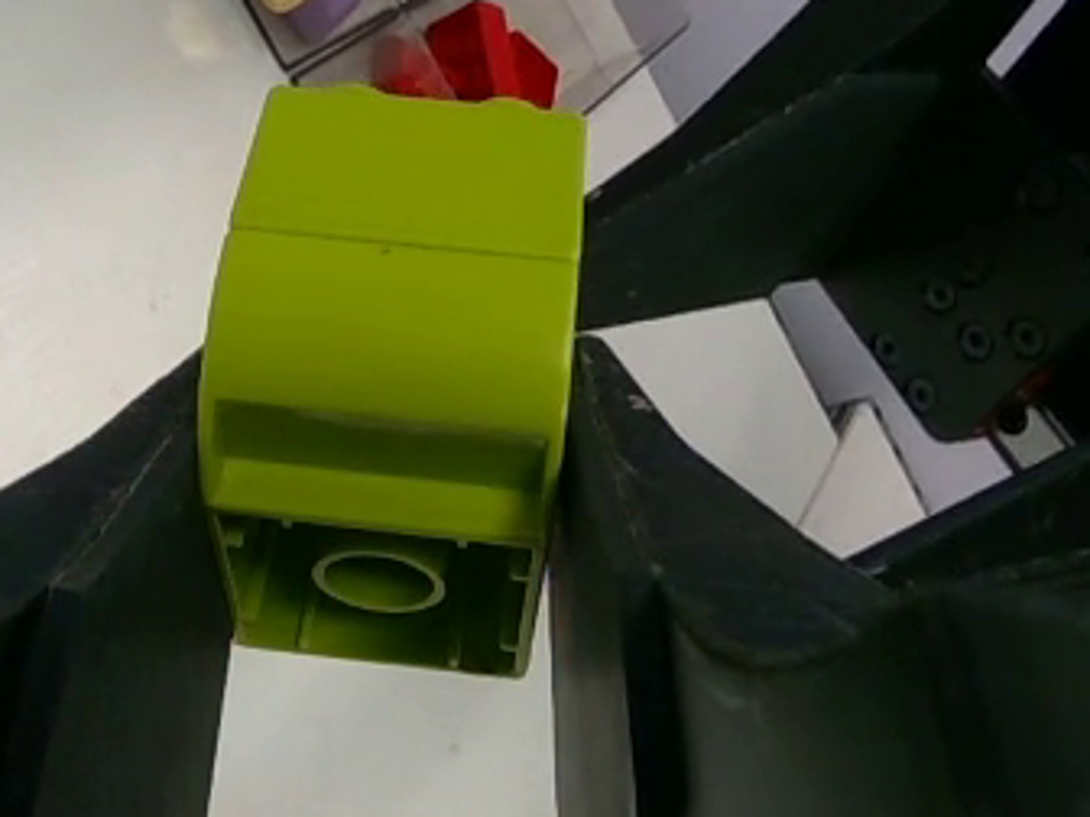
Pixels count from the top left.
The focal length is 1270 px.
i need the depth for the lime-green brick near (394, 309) About 10.8 centimetres
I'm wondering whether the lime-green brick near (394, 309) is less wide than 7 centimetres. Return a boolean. True
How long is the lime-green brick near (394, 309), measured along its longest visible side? About 5.7 centimetres
